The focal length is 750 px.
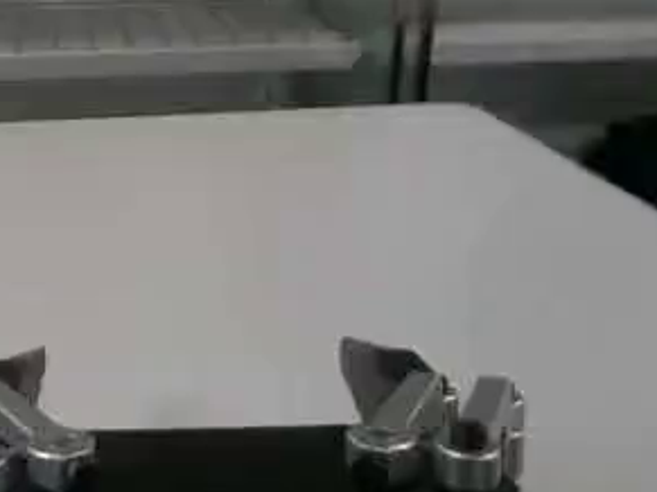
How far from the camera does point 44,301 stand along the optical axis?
34.4 centimetres

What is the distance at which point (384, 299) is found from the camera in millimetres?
379

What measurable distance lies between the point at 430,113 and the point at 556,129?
120.9 cm

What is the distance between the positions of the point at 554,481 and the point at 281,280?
159mm

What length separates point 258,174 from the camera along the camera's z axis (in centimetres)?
51.4

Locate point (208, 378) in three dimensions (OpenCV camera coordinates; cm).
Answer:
(-5.0, 5.4, 30.6)

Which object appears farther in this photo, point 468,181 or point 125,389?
point 468,181

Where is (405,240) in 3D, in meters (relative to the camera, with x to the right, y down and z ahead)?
(0.041, -0.004, 0.439)

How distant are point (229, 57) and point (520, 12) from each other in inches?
25.06

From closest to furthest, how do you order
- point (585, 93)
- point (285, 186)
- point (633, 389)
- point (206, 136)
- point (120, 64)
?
point (633, 389)
point (285, 186)
point (206, 136)
point (120, 64)
point (585, 93)

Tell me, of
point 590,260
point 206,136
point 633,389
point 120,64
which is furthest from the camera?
point 120,64

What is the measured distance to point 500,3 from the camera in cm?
156.4

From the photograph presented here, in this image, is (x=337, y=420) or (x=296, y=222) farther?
(x=296, y=222)

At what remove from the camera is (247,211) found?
1.512ft

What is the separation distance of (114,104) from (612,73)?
1.10 m

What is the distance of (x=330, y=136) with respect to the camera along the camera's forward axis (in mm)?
600

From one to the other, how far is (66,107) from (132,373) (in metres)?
1.27

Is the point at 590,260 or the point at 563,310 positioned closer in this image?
the point at 563,310

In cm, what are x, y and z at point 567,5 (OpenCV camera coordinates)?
(46.0, -47.5, 156.2)

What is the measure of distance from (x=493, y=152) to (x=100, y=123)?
309 mm

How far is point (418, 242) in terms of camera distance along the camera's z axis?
441 mm

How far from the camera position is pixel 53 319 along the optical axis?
13.12 inches

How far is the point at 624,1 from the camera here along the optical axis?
1633mm
